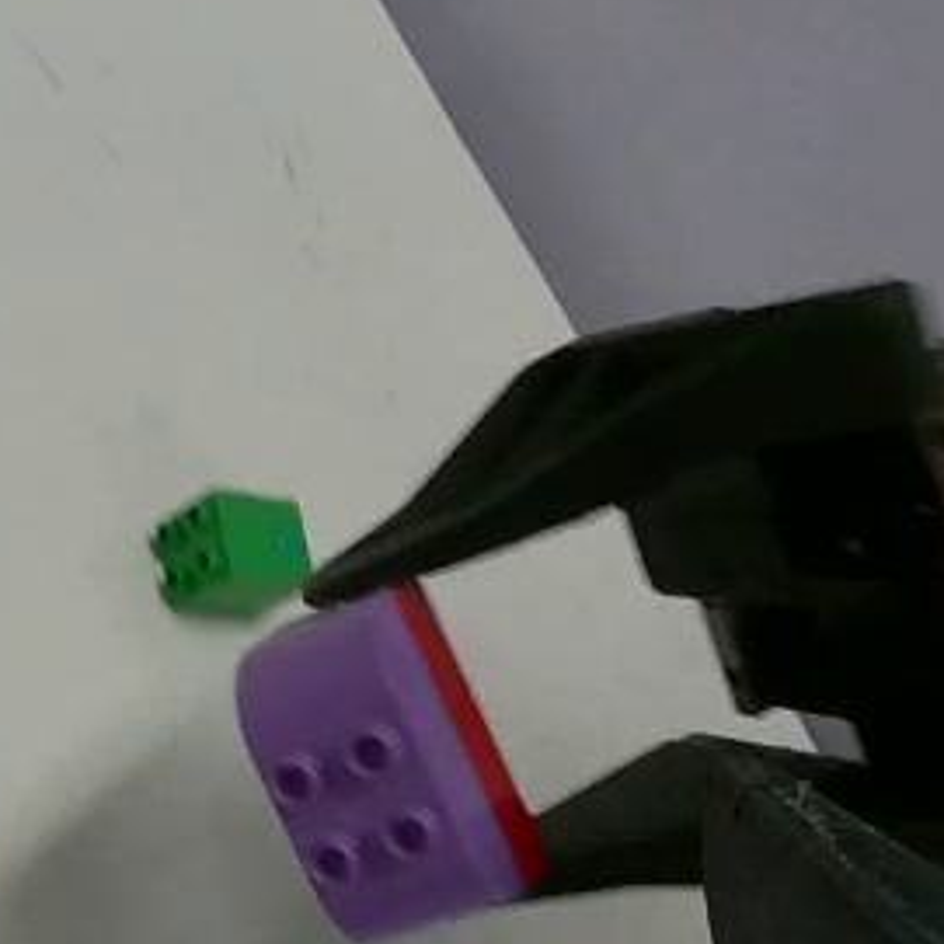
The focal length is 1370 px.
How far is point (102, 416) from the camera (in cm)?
46.2
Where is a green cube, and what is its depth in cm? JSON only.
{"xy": [235, 552], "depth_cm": 44.1}
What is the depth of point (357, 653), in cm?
24.9
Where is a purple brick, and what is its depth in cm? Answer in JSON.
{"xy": [357, 750], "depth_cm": 24.5}
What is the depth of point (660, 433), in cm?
23.9
